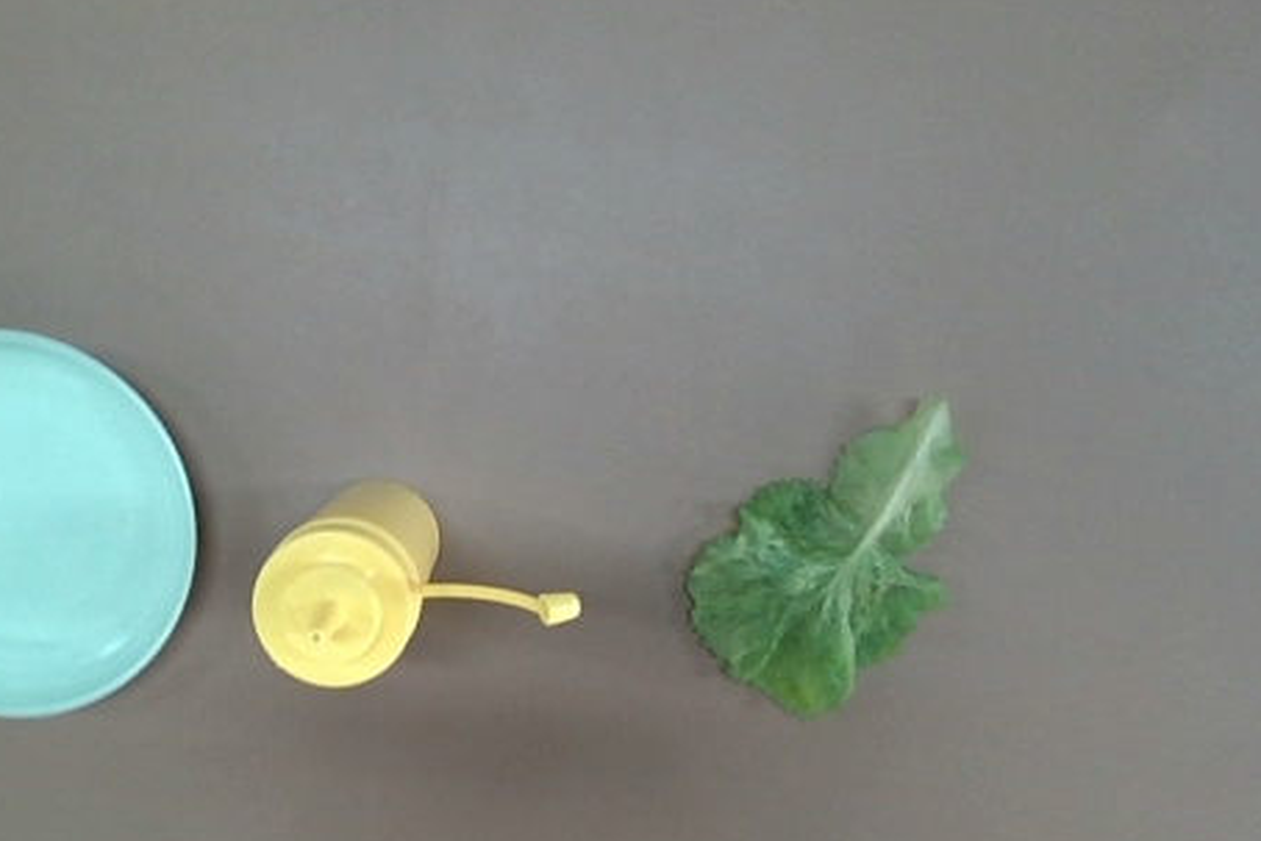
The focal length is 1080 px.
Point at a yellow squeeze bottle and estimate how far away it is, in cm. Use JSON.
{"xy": [340, 598], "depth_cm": 39.5}
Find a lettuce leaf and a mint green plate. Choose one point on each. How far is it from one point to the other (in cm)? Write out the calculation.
Lettuce leaf: at (809, 598), depth ≈ 55.0 cm
Mint green plate: at (1, 489), depth ≈ 56.0 cm
Difference across the image ≈ 42.3 cm
Depth difference = 56.0 - 55.0 = 1.0 cm
Straight-line distance = √(difference across the image² + depth difference²) = √(42.3² + 1.0²) = 42.3 cm
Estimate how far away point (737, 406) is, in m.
0.552
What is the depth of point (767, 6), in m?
0.518
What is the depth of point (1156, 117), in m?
0.522
